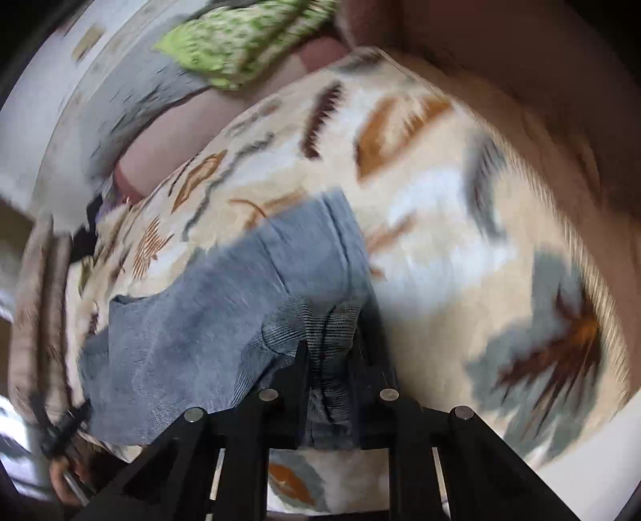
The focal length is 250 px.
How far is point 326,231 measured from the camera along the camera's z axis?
0.193 metres

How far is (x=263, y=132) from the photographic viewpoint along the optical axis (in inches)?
13.70

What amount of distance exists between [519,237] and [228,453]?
193 mm

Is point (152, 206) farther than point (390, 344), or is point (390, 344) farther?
point (152, 206)

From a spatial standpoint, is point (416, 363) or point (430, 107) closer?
point (416, 363)

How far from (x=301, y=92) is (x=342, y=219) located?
1.194 ft

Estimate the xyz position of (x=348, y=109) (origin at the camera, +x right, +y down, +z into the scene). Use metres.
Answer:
(0.033, -0.237, 0.277)

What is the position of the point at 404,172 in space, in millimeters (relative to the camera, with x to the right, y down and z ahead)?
(71, -96, 192)

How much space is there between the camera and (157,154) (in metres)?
0.508

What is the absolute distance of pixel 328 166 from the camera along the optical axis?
0.242 meters

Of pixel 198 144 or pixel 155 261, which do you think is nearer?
pixel 155 261

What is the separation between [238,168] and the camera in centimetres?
31.9

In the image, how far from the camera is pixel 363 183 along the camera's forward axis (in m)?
0.210

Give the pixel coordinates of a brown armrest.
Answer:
(521, 60)

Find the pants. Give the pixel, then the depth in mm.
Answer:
[208, 320], 209 mm

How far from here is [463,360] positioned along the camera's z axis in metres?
0.122

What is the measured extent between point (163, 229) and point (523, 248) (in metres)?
0.507

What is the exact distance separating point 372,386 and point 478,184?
0.170 m

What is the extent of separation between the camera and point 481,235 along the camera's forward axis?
0.142 m
